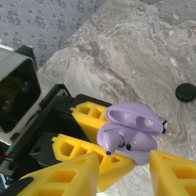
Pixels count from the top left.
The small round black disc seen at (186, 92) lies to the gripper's right.
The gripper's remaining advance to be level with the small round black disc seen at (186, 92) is 27.3 centimetres.
